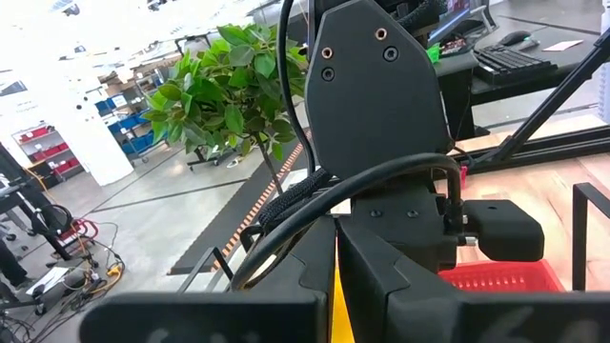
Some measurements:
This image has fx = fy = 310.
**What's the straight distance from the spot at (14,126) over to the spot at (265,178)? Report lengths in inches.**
The distance is about 156.0 inches.

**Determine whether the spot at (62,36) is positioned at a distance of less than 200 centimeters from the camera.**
No.

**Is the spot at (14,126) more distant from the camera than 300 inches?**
No.

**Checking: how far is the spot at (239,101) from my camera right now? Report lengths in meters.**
The depth is 0.400 meters.

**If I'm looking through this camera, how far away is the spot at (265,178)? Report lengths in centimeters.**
It's about 326.8 centimeters away.

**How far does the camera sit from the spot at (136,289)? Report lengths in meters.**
It's 2.245 meters away.

